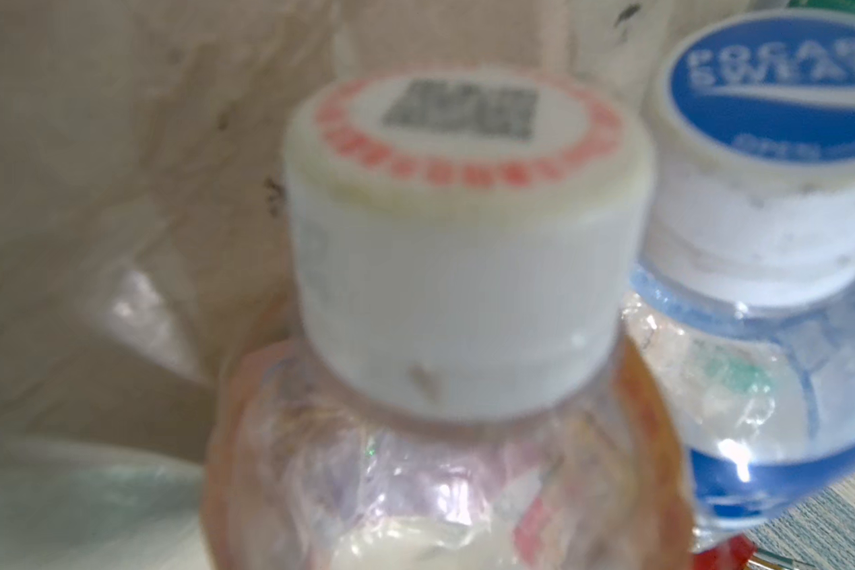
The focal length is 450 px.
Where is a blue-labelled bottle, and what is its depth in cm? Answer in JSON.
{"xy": [800, 111], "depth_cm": 5.3}
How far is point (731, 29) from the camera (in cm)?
6.1
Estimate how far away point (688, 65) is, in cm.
6.0
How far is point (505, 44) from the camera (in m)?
0.068
